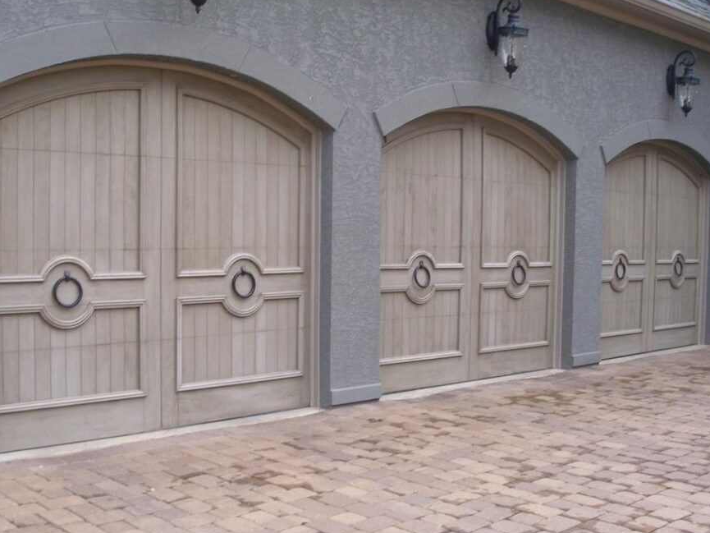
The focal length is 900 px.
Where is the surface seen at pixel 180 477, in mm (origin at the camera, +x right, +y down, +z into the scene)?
(-937, 1136, 4846)

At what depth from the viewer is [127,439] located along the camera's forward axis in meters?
5.53

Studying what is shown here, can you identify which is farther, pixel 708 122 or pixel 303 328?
pixel 708 122

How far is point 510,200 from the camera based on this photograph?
26.9 feet

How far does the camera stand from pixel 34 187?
17.0 ft

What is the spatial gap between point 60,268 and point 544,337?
4.97 metres

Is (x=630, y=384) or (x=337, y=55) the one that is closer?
(x=337, y=55)

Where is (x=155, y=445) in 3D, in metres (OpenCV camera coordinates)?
(-1.21, 1.09, 5.46)

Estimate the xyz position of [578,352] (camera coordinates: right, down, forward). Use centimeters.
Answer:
(217, 84, 876)

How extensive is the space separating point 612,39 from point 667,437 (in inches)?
177

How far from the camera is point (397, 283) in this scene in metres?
7.17

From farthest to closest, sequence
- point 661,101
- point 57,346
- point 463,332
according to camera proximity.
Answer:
point 661,101
point 463,332
point 57,346

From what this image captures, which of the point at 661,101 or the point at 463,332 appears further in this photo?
the point at 661,101

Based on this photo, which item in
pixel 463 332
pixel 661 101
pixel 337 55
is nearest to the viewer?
pixel 337 55

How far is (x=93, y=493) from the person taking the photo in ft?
14.8

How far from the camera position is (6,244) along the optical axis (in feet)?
16.7

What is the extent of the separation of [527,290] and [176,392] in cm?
383

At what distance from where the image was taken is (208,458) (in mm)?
5225

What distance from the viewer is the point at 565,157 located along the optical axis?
28.2ft

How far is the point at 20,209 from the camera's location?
16.8ft

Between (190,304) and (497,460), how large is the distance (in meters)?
2.19

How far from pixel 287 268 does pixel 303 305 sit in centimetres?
31

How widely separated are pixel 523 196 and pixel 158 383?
407cm
